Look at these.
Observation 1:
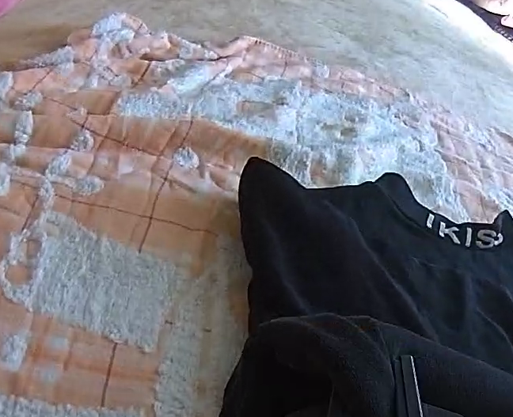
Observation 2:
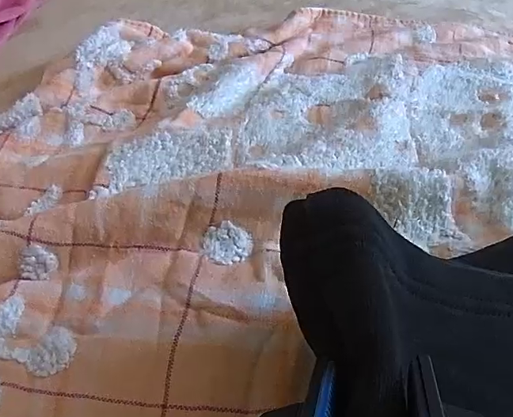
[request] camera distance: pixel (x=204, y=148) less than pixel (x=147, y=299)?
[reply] no
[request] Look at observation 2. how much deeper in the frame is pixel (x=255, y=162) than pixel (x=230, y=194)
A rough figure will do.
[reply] Relative to the camera, pixel (x=255, y=162) is deeper than pixel (x=230, y=194) by 0.03 meters.
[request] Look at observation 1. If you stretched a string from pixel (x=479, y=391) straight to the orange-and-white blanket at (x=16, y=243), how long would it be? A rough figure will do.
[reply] In the real scene, pixel (x=479, y=391) and the orange-and-white blanket at (x=16, y=243) are separated by 0.27 meters, point to point.
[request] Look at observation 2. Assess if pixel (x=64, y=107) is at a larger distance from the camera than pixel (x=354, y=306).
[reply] yes
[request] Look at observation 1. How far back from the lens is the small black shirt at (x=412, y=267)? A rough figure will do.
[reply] Seen from the camera, the small black shirt at (x=412, y=267) lies at a depth of 0.34 meters.
